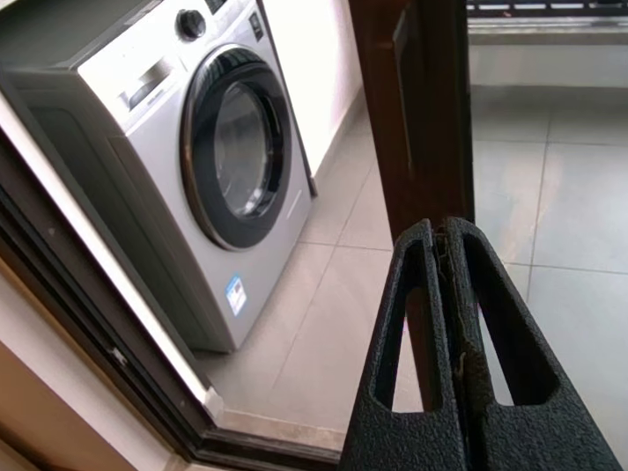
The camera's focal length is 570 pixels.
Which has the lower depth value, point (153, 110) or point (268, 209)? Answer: point (153, 110)
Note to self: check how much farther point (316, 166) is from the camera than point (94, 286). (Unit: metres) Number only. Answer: 0.89
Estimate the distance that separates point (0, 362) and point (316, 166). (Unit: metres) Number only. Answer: 1.18
